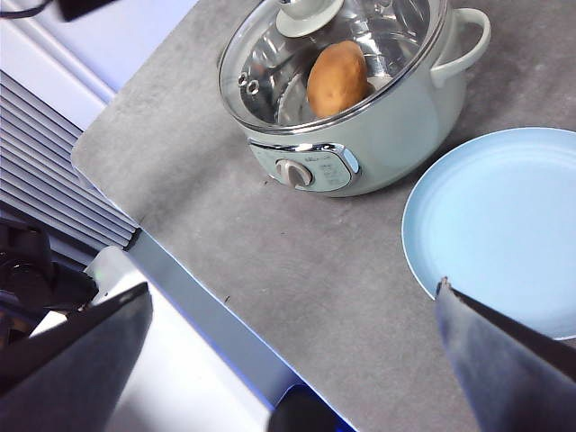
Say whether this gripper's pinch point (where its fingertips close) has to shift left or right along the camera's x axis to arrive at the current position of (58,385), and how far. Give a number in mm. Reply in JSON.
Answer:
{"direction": "left", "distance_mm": 49}

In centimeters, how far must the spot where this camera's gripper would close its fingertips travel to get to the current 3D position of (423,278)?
26.7

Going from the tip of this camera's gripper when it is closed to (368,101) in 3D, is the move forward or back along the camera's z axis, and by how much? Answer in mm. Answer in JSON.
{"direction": "forward", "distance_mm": 205}

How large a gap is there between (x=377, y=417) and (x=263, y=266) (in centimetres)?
20.0

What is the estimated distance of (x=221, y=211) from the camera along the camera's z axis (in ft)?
1.79

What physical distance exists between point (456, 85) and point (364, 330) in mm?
249

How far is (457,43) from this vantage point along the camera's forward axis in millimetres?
355

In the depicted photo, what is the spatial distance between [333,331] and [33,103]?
1.32 m

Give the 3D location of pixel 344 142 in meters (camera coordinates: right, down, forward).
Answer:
(0.044, -0.065, 0.365)

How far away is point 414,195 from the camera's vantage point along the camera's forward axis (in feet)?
1.34

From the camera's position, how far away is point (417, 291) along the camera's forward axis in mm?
386

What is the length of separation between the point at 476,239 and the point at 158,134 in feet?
1.76

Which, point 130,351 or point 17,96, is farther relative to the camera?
point 17,96

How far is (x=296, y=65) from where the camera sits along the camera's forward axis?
49.9cm

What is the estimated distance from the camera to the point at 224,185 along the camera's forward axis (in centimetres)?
56.7

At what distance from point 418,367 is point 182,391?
0.830ft

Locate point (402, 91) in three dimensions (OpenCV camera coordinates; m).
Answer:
(0.090, -0.104, 0.342)

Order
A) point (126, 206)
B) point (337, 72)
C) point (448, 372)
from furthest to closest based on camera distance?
point (126, 206) > point (337, 72) > point (448, 372)

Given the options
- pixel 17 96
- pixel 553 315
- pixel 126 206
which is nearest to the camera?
pixel 553 315

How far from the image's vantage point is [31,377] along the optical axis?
77mm

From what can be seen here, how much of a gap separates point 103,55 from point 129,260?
1.05 metres

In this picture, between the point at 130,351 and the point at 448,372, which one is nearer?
the point at 130,351

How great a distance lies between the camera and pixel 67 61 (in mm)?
1289

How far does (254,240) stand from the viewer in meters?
0.50

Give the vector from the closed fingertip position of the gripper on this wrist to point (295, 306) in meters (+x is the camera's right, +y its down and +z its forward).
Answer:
(0.001, 0.072, 0.299)

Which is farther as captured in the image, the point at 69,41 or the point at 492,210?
the point at 69,41

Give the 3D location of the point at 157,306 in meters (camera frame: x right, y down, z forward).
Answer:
(-0.174, 0.116, 0.514)
